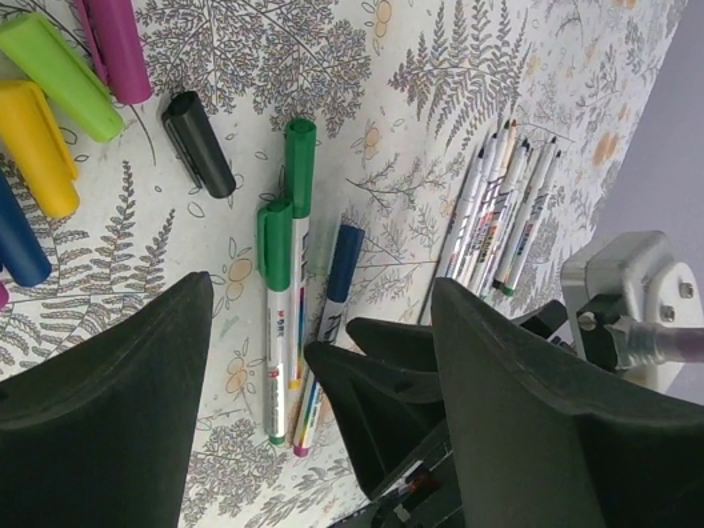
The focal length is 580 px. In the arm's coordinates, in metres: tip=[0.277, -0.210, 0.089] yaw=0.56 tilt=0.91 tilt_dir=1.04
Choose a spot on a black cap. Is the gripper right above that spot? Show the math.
Black cap: at (183, 118)
Where the gripper would land: (146, 193)
Offset right in the image ≈ 0.011 m
Offset up in the image ≈ 0.027 m
Image right, in the arm's axes = (cos(yaw), sin(yaw)) = (cos(0.56), sin(0.56)) = (0.847, 0.531)
Image up, in the arm's axes = (-sin(yaw), cos(yaw)) = (-0.531, 0.847)
Move = offset right · image right + offset up · image up = 0.011 · (0.847, 0.531) + 0.027 · (-0.531, 0.847) = (-0.005, 0.029) m
Target = tip + move = (0.277, -0.210) + (-0.005, 0.029) = (0.272, -0.181) m
Length of the move = √((-0.005)² + 0.029²) = 0.029 m
Lined up (within 0.02 m)? 0.029 ≥ 0.02, so no
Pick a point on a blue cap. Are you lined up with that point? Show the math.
Blue cap: at (348, 247)
Where the gripper would land: (146, 193)
Offset right in the image ≈ 0.100 m
Offset up in the image ≈ -0.065 m
Image right, in the arm's axes = (cos(yaw), sin(yaw)) = (cos(0.56), sin(0.56)) = (0.847, 0.531)
Image up, in the arm's axes = (-sin(yaw), cos(yaw)) = (-0.531, 0.847)
Move = offset right · image right + offset up · image up = 0.100 · (0.847, 0.531) + (-0.065) · (-0.531, 0.847) = (0.119, -0.002) m
Target = tip + move = (0.277, -0.210) + (0.119, -0.002) = (0.396, -0.212) m
Length of the move = √(0.119² + (-0.002)²) = 0.119 m
Lined up (within 0.02 m)? 0.119 ≥ 0.02, so no
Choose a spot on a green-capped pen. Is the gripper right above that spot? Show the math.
Green-capped pen: at (26, 38)
Where the gripper would land: (146, 193)
Offset right in the image ≈ -0.032 m
Offset up in the image ≈ 0.059 m
Image right, in the arm's axes = (cos(yaw), sin(yaw)) = (cos(0.56), sin(0.56)) = (0.847, 0.531)
Image up, in the arm's axes = (-sin(yaw), cos(yaw)) = (-0.531, 0.847)
Move = offset right · image right + offset up · image up = -0.032 · (0.847, 0.531) + 0.059 · (-0.531, 0.847) = (-0.058, 0.033) m
Target = tip + move = (0.277, -0.210) + (-0.058, 0.033) = (0.219, -0.177) m
Length of the move = √((-0.058)² + 0.033²) = 0.067 m
Lined up (within 0.02 m)? 0.067 ≥ 0.02, so no
